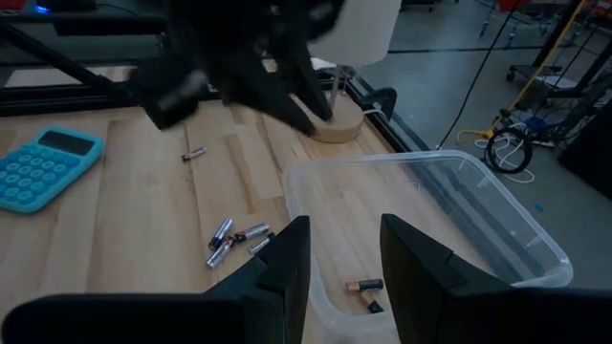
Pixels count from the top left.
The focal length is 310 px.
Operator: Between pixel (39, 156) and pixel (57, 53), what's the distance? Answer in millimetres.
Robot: 197mm
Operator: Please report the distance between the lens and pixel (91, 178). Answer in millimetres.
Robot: 486mm
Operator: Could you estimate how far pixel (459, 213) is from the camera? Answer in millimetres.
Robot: 511mm
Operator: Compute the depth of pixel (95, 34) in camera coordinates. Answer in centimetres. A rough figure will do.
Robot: 82cm
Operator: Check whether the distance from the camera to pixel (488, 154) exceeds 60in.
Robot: yes
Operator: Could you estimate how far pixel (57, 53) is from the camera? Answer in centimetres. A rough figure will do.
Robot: 54cm
